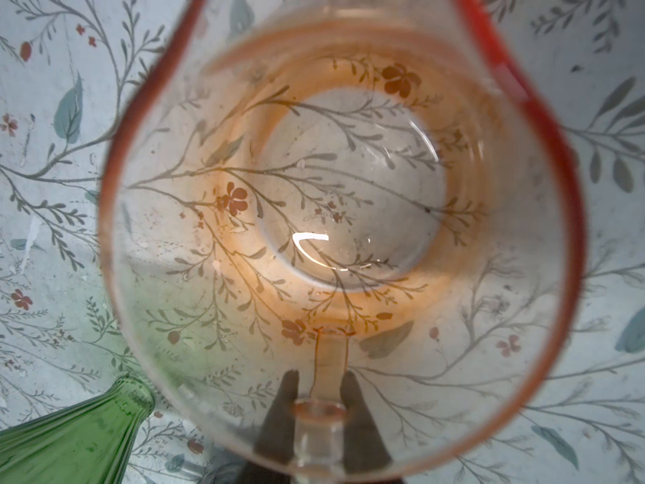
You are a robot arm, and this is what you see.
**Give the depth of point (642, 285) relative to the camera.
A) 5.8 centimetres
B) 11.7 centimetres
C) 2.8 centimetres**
B

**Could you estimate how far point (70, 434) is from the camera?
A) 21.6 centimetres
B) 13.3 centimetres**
B

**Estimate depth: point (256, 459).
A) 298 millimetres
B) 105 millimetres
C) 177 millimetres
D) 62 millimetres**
D

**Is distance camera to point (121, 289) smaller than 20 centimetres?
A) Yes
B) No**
A

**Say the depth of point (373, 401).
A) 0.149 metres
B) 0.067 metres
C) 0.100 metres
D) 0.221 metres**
A

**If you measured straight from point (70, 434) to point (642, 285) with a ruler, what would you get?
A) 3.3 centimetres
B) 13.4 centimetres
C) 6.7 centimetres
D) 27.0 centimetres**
D

